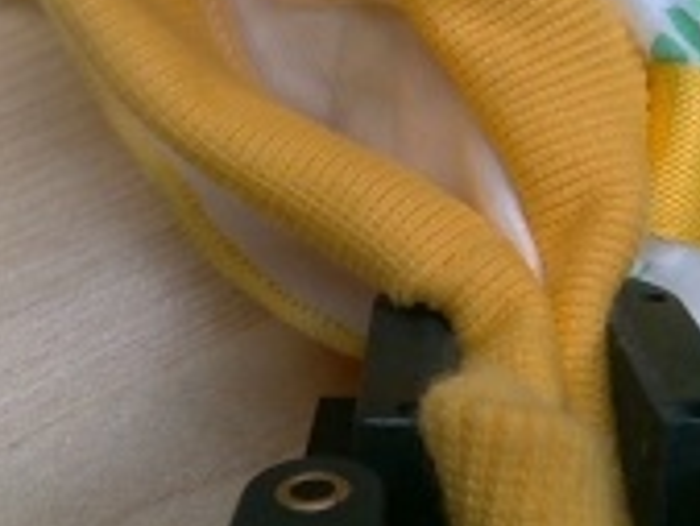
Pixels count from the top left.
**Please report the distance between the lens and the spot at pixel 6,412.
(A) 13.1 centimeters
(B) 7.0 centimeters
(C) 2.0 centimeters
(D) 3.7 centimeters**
(A) 13.1 centimeters

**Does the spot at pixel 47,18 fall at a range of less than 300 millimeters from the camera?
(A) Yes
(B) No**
(A) Yes

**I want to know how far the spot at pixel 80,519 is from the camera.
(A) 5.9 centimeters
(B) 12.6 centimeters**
(B) 12.6 centimeters

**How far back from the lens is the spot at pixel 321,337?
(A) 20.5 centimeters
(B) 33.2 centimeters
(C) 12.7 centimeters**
(C) 12.7 centimeters

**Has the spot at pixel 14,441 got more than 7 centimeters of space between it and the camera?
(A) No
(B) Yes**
(B) Yes

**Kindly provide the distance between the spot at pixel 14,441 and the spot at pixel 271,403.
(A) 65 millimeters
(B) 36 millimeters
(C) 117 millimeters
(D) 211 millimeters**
(B) 36 millimeters

